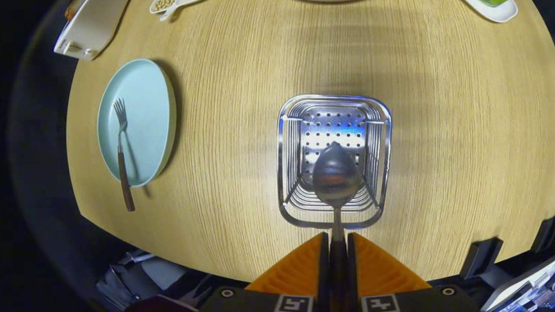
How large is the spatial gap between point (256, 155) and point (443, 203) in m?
0.236

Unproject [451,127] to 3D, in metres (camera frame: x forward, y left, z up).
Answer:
(0.203, -0.199, 0.037)

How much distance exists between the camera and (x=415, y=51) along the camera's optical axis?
0.670ft

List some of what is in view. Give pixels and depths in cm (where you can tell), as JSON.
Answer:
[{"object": "tabletop", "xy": [443, 116], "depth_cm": 20.5}, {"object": "fork", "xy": [121, 150]}, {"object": "wire cutlery holder", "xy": [334, 124]}, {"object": "pale blue plate", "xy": [148, 95], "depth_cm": 29.6}, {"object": "cream-coloured box", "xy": [93, 19]}]

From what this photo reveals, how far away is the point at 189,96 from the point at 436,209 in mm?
357

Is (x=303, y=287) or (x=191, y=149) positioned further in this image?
(x=191, y=149)

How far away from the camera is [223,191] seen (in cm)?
28.3

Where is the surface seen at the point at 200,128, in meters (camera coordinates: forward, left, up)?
(0.281, 0.101, 0.039)

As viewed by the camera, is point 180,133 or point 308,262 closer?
point 308,262

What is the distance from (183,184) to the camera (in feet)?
0.982

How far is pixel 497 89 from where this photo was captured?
0.176 m

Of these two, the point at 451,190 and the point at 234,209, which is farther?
the point at 234,209

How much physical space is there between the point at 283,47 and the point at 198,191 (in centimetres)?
23.7

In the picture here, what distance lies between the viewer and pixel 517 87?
0.164 m

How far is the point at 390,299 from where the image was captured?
5.9 centimetres

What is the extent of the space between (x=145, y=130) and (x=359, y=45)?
1.064 ft

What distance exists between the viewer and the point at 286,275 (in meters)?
0.094

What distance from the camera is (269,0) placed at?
0.807 feet
